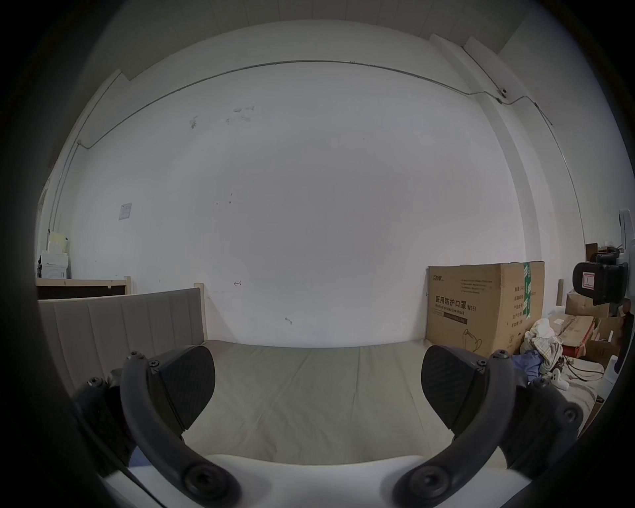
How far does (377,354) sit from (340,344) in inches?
10.05

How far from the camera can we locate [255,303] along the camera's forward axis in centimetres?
111.0

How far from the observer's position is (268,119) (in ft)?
4.023

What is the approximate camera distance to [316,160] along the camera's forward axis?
1191mm

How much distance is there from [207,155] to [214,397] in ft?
5.205

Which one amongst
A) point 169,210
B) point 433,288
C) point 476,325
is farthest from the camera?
point 169,210

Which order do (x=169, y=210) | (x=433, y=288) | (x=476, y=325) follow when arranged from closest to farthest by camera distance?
(x=476, y=325), (x=433, y=288), (x=169, y=210)

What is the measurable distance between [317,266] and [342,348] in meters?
0.529

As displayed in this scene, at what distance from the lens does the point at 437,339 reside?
0.939 m

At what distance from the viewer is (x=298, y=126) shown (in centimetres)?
121.7

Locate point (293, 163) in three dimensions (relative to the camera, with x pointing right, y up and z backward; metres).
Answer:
(-0.171, 0.631, -1.188)

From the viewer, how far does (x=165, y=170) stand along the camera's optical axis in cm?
119.1

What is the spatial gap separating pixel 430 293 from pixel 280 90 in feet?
6.804

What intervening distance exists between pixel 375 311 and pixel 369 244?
0.423 metres

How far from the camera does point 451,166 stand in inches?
47.26

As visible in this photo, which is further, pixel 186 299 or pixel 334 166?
pixel 334 166

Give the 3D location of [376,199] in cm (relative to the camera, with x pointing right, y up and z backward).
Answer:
(38.4, 36.4, -116.9)

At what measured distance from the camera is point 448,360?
0.062 metres

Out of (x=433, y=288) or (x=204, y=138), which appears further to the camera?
(x=204, y=138)

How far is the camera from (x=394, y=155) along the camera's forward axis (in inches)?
47.24

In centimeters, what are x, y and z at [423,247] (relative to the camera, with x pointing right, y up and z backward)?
(71.2, 5.1, -114.5)

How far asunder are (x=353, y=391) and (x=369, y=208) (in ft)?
3.358

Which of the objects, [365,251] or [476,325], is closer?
[476,325]
